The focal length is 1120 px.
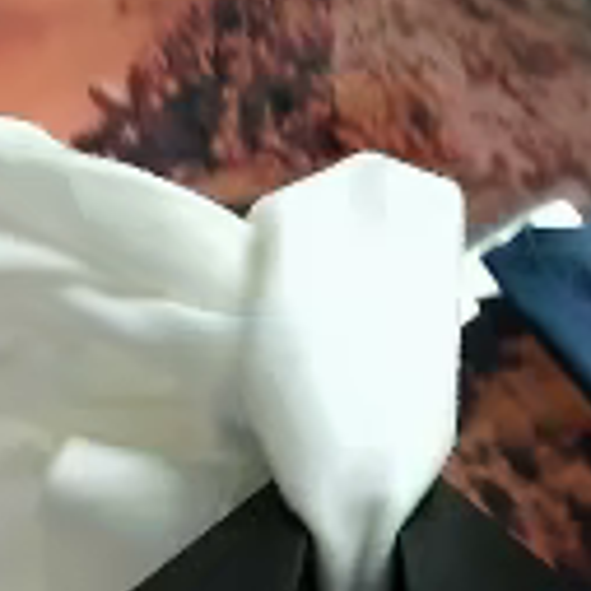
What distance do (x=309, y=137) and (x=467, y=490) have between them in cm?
25.0

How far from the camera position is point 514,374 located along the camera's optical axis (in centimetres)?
71.0

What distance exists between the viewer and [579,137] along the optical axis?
886mm

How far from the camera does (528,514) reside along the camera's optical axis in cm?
65.5

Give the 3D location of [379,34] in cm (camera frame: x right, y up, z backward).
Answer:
(6.2, 19.4, -83.1)

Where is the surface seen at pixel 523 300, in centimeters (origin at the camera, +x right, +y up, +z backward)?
(15.2, -0.3, -74.2)

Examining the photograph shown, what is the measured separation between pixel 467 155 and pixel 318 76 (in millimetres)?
123

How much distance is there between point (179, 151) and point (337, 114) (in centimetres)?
13.4

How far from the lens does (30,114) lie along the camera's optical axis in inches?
24.67

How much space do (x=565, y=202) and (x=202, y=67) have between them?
29.6cm

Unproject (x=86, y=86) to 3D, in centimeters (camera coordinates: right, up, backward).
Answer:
(-12.1, 12.1, -65.5)

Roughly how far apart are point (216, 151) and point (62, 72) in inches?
3.92

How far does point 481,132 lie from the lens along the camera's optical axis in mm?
824

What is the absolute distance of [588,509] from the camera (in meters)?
0.68

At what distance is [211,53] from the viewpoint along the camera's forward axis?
0.72 m

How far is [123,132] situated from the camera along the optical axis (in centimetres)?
65.3

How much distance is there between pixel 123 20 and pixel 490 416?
333mm

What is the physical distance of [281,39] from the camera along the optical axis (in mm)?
766
